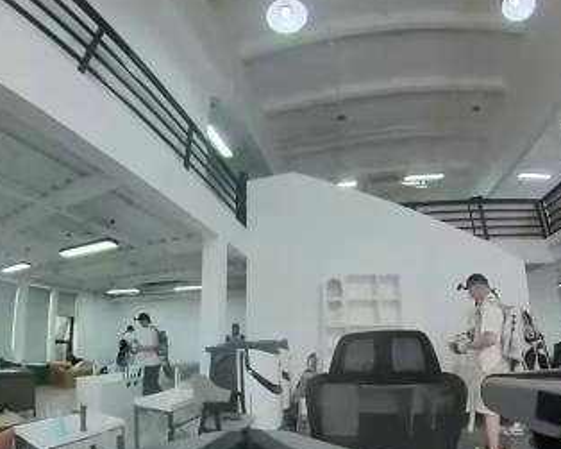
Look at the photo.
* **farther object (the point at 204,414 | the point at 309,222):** point at 309,222
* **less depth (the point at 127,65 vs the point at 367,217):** point at 127,65
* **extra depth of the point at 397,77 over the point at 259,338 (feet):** 7.6
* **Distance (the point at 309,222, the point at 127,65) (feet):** 10.5
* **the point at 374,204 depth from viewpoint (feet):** 13.9
